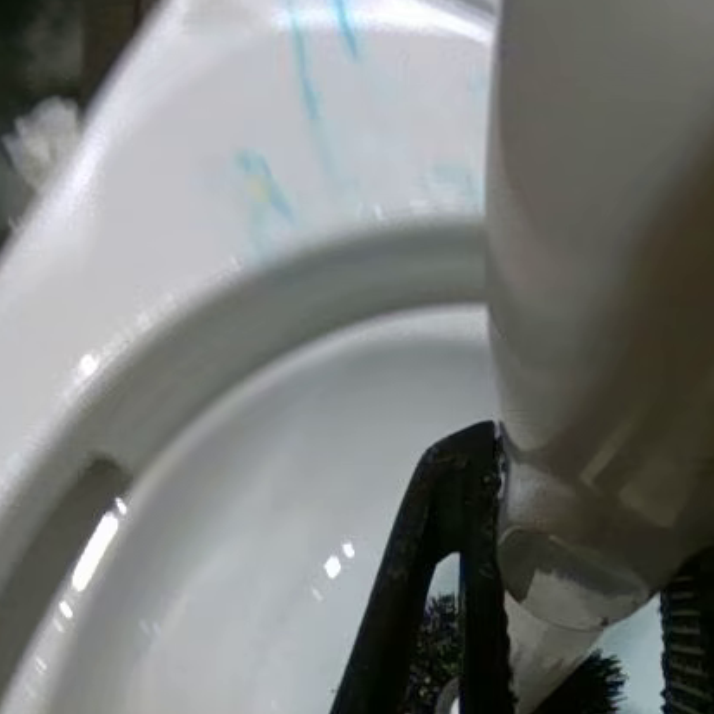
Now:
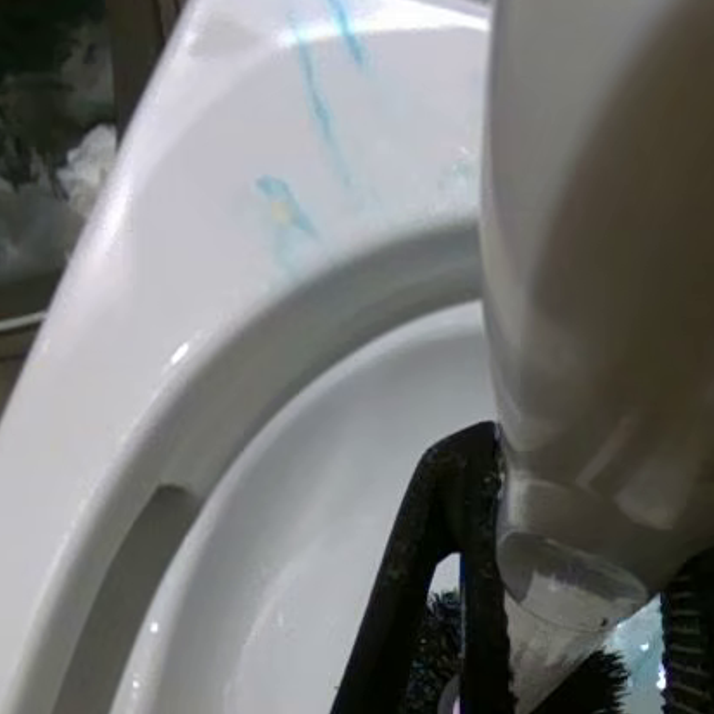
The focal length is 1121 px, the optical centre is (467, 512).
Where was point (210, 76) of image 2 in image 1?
[198, 48]
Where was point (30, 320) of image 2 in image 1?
out of view
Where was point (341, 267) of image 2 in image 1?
[312, 253]
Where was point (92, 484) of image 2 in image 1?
[26, 444]
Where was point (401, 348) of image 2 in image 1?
[357, 348]
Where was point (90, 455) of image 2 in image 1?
[28, 413]
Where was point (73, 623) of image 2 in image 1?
out of view
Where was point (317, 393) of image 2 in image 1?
[266, 383]
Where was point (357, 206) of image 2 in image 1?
[336, 194]
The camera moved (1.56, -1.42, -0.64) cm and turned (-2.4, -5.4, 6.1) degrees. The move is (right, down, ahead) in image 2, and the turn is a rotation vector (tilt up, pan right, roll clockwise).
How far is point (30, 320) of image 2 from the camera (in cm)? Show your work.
In image 1: out of view, so can't triangulate
Estimated depth ≈ 51.8 cm
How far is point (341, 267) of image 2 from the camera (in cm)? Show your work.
In image 1: (312, 253)
Lens distortion: small
Corrected for the turn = (312, 253) rotated by (2.4, 5.4, -6.1) degrees = (388, 218)
Disparity in y = 218 - 267 = -49 px
Pixels from centre = 218 - 512 = -294 px
Depth = (focal length × move down - pixels from centre × move ahead) / disparity = (1121 × (-1.42) - (-294) × (-0.64)) / (-49) = (-1591.82 - 188.16) / (-49) = -1779.98 / (-49) = 36.3 cm
